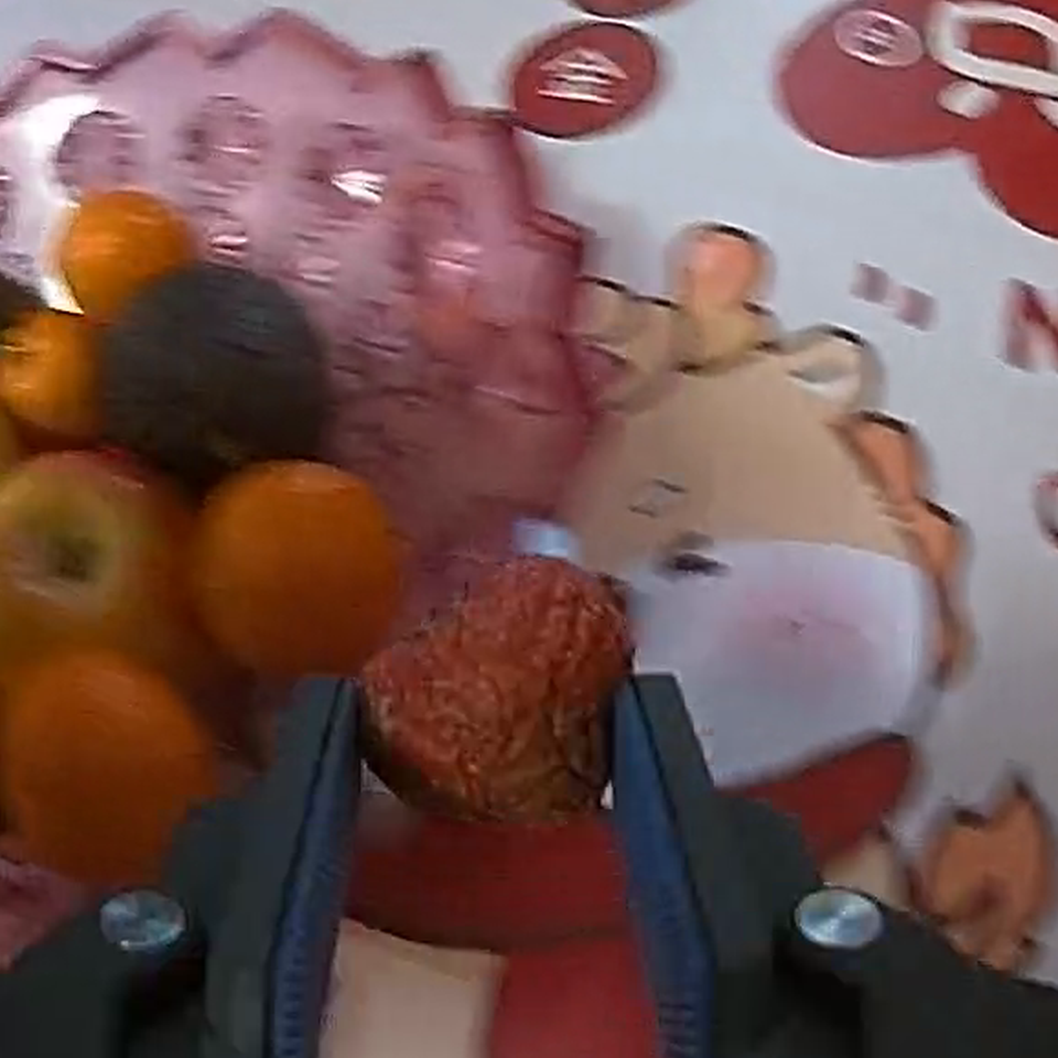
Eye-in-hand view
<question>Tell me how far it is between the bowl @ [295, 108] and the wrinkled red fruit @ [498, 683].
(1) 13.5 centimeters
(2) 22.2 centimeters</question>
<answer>2</answer>
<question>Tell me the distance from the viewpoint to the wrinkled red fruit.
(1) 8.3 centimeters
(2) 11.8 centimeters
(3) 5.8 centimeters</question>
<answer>2</answer>
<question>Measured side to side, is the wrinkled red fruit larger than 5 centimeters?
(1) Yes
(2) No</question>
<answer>2</answer>
